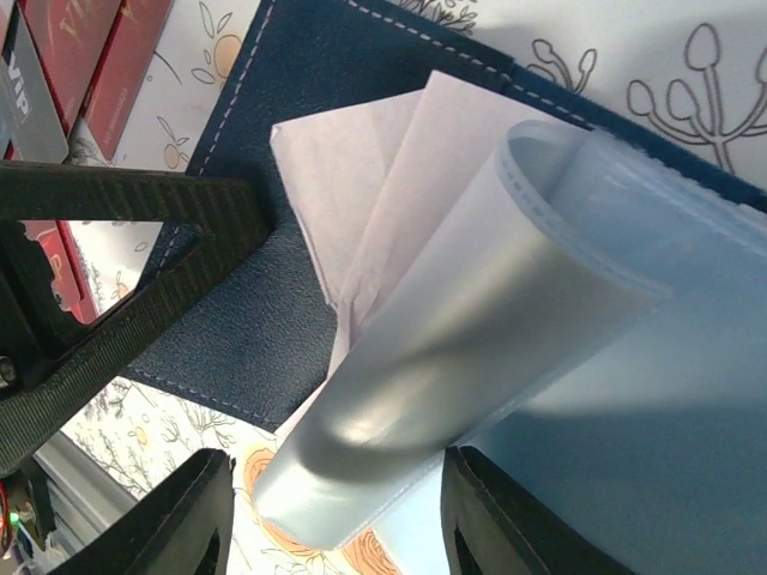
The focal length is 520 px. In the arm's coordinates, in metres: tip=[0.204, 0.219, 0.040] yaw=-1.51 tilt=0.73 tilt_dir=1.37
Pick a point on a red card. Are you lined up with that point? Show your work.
Red card: at (138, 24)
Spot straight below the gripper: (360, 462)
Gap right in the image ≈ -0.109 m
Gap up in the image ≈ 0.098 m
Image right, in the arm's axes = (cos(yaw), sin(yaw)) = (cos(-1.51), sin(-1.51)) = (0.061, -0.998)
Image up, in the arm's axes = (-sin(yaw), cos(yaw)) = (0.998, 0.061)
Move = gap right · image right + gap up · image up = -0.109 · (0.061, -0.998) + 0.098 · (0.998, 0.061) = (0.091, 0.115) m
Goal = tip + move = (0.204, 0.219) + (0.091, 0.115) = (0.295, 0.334) m
Distance to move = √(0.091² + 0.115²) = 0.147 m
Lined up (within 0.02 m)? 0.147 ≥ 0.02, so no
